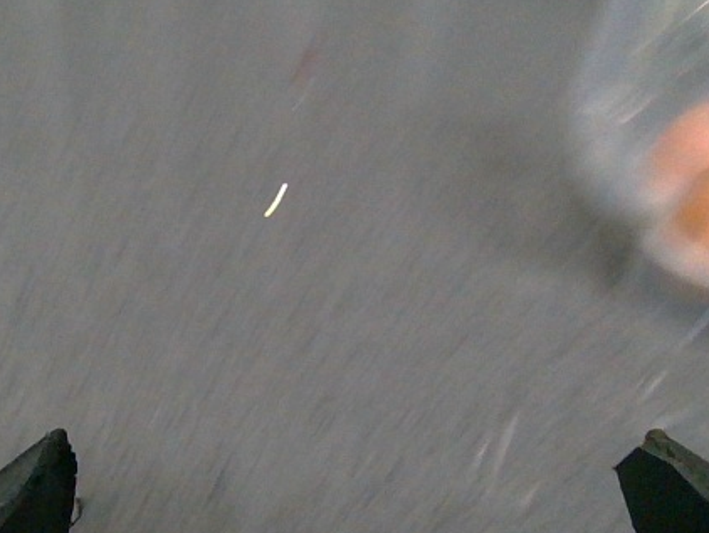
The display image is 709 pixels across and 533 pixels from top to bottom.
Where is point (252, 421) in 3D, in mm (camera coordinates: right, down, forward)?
(-33, 50, 214)

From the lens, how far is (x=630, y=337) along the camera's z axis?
27.5cm

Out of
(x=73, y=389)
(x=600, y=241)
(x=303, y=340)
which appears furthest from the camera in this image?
(x=600, y=241)

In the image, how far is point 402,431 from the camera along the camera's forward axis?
0.220m

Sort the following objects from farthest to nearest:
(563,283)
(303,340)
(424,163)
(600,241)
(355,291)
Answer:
(424,163) → (600,241) → (563,283) → (355,291) → (303,340)

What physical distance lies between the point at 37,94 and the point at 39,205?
14.7cm

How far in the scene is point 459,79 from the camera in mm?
527

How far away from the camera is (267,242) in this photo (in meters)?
0.307

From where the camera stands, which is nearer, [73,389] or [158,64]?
[73,389]

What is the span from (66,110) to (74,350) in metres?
0.230

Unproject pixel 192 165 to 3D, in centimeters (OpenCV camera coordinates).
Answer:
(-8.9, -5.5, 36.3)

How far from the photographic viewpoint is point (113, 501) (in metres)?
0.181

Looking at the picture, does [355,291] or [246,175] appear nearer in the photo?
[355,291]

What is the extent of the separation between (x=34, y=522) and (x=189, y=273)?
8.01 inches

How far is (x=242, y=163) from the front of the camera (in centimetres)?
37.1

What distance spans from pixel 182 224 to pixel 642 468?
24.9cm

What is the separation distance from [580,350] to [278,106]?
0.264 metres

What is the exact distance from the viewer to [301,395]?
0.744 ft

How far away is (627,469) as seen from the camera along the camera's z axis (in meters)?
0.103

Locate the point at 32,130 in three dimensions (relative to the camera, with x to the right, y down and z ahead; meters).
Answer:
(-0.186, -0.079, 0.376)

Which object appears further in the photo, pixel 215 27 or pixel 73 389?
pixel 215 27

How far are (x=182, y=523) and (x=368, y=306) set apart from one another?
0.403 feet

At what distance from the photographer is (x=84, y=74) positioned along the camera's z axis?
0.455m
